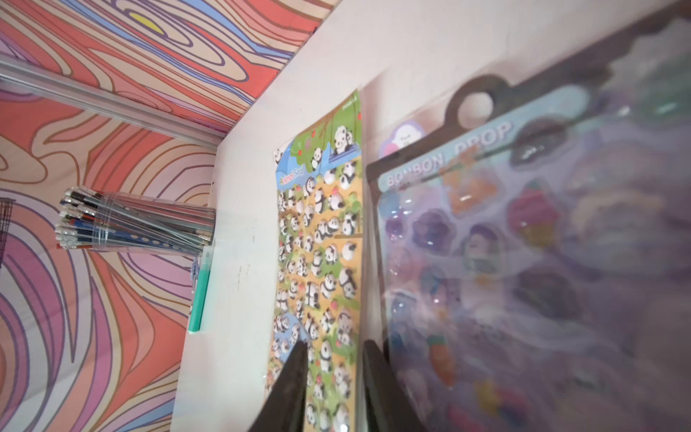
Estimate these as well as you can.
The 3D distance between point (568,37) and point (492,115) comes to 2.3 centimeters.
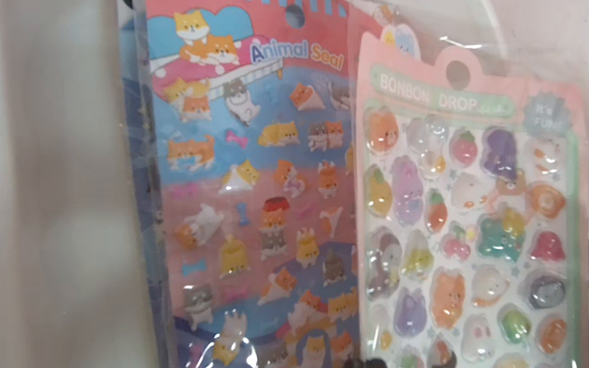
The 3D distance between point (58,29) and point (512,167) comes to 15.0 centimeters.
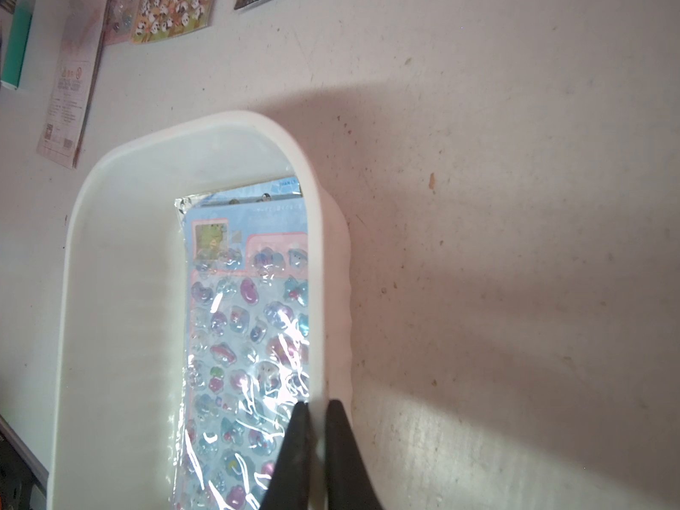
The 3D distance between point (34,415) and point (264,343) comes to 31.7 centimeters.
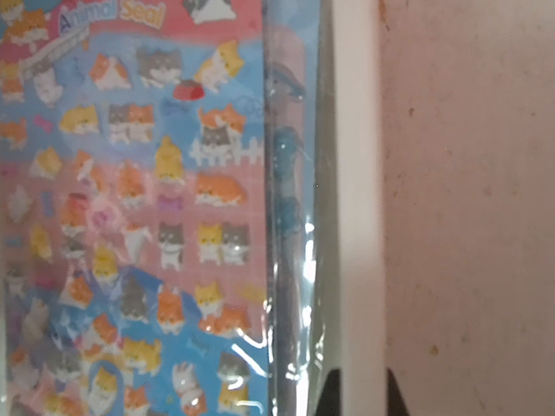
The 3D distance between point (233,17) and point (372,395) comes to 8.7 centimeters.
